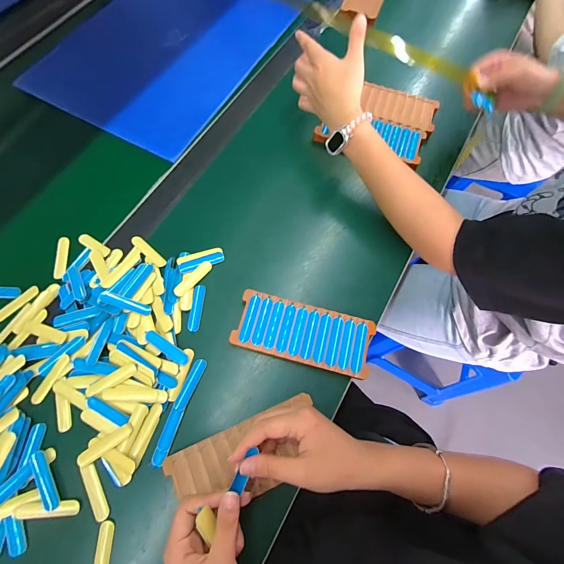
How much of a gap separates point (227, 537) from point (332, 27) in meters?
0.79

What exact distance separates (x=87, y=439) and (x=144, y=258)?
0.23m

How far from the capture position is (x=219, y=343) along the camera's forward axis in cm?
40.8

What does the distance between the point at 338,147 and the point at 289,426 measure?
35.4 centimetres

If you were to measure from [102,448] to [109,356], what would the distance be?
0.329 ft

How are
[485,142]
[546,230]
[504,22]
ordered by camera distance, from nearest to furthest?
[546,230], [504,22], [485,142]

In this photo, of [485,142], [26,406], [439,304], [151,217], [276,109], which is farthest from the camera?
[485,142]

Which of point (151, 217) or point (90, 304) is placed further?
point (151, 217)

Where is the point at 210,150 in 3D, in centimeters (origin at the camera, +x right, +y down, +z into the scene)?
(-11.7, -21.5, 51.5)

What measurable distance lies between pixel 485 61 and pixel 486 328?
1.398 ft

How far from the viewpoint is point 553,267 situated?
32.6 cm

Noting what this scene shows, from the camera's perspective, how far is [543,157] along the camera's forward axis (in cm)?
75.5

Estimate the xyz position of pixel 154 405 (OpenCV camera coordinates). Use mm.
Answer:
(-150, 145, 372)

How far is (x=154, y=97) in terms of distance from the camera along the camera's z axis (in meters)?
0.57

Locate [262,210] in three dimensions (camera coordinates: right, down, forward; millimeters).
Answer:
(-32, -113, 502)

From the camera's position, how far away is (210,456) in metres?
0.35

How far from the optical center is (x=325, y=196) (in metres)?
0.52

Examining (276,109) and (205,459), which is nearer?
(205,459)

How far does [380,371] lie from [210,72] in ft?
3.06

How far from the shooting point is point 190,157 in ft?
1.66

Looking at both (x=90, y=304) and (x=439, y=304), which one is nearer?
(x=90, y=304)

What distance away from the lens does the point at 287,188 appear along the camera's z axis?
0.52 meters

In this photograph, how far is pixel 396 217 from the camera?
1.405 ft
